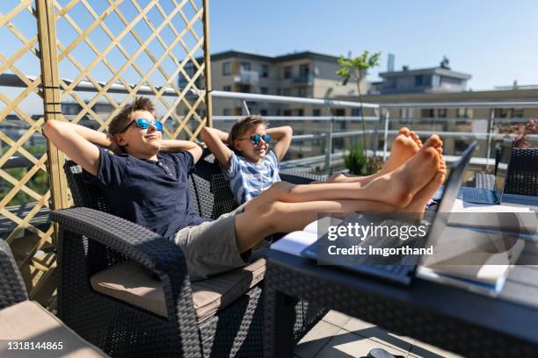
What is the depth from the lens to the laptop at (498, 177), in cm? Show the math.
Edges: (505, 138), (490, 204)
True size parallel to the image plane ≈ 34.2 cm
Apparent size = √((505 − 490)² + (204 − 138)²) = 68 px
Focal length ≈ 350 px
Distance = focal length × true size / apparent size = 350 × 34.2 / 68 = 176.0 cm
